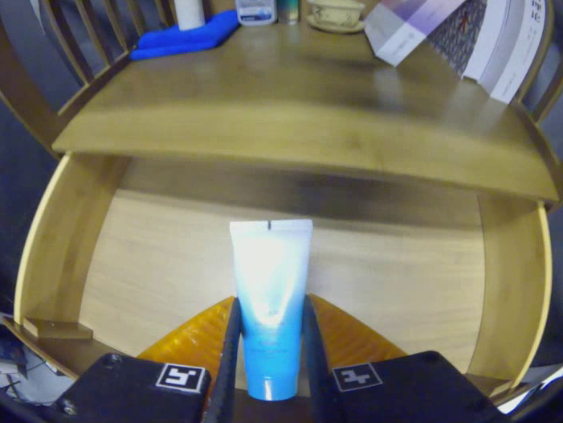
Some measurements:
1. Of the two, the open drawer at (157, 258) and the spot at (214, 328), which is closest to the camera?
The spot at (214, 328)
2. depth check: the spot at (257, 122) beyond the point at (270, 307)?
Yes
3. how far away is the open drawer at (157, 258) from the point at (270, 307)
Round it.
7 inches
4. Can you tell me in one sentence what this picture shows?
A gripper with orange fingers holds a white and blue tube over an open wooden drawer, with several items on the wooden surface above it.
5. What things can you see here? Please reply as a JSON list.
["squeeze tube", "open wooden drawer", "wooden tabletop", "blue cloth", "small cup on a saucer", "boxes", "gripper with orange fingers"]
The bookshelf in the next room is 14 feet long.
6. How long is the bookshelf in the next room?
The bookshelf in the next room is 14 feet long.
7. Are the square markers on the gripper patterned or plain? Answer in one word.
Patterned
